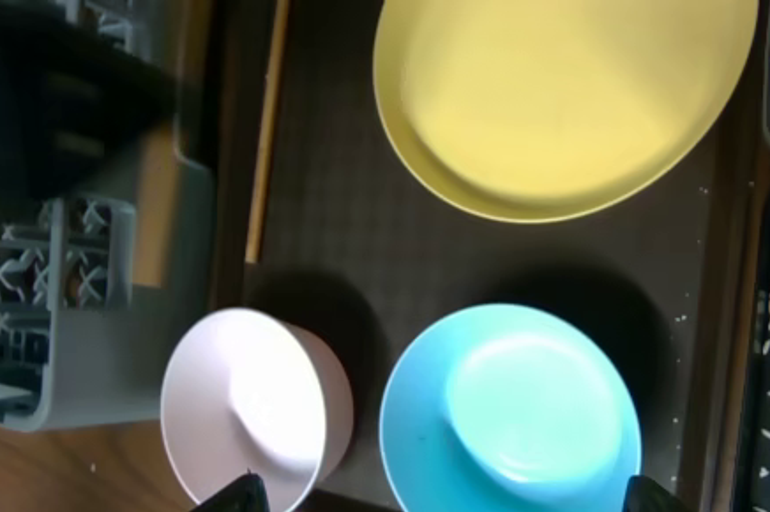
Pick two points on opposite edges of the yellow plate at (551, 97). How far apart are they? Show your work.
Actual size: about 16.8 cm
Opposite edges: (380, 111), (719, 111)
Size in the image = 719 - 380 = 339 px
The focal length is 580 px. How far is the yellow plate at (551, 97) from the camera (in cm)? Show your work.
Depth = focal length * actual size / size in the image = 580 * 16.8 / 339 = 28.7 cm
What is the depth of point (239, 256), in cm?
37.4
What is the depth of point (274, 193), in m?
0.36
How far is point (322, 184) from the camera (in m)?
0.35
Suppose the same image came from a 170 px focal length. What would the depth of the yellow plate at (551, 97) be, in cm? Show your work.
Depth = focal length * actual size / size in the image = 170 * 16.8 / 339 = 8.4 cm
